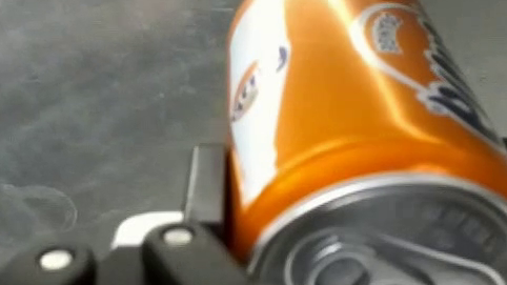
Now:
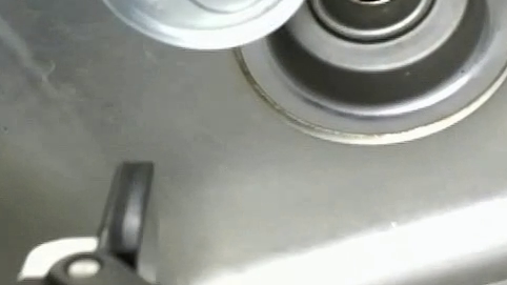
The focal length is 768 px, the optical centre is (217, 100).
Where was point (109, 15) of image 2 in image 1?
hidden
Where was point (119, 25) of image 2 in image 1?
hidden
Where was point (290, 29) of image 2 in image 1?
hidden
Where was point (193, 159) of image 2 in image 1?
out of view
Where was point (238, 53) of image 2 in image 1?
hidden
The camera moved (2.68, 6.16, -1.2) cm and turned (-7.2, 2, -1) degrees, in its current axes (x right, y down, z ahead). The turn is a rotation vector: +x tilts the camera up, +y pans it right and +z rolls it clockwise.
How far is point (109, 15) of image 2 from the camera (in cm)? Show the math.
Match in image 1: hidden, so can't triangulate
Estimated depth: about 31.1 cm
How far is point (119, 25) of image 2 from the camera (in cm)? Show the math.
Match in image 1: hidden, so can't triangulate
Estimated depth: about 31.5 cm
